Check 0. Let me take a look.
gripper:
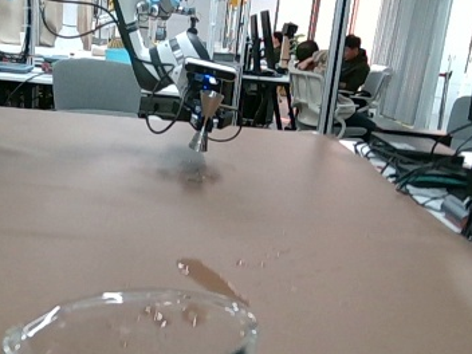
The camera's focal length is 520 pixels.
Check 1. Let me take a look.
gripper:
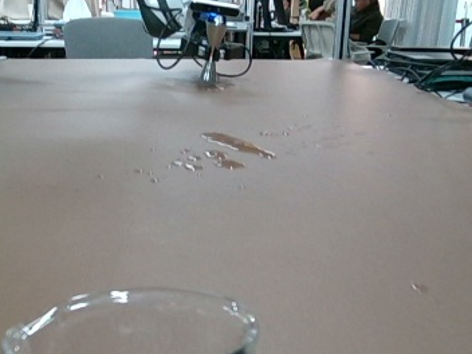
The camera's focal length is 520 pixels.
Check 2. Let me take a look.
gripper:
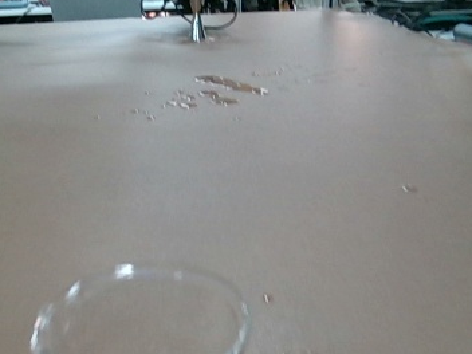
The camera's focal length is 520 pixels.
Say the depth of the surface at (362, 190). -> 34.1 centimeters
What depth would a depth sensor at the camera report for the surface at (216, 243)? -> 27.8 centimeters
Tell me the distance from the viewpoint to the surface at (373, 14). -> 147.9 centimeters
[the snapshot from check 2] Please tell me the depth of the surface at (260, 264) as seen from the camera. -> 25.8 centimeters
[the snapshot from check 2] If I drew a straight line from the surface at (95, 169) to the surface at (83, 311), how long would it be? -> 17.8 centimeters
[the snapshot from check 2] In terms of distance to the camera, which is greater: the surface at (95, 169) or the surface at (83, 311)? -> the surface at (95, 169)
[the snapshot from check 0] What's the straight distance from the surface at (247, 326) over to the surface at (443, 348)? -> 49.3 centimeters
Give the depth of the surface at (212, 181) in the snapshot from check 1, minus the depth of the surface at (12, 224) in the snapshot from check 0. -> -21.8 centimeters
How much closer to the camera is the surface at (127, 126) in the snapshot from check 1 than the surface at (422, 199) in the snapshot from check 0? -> 42.8 centimeters
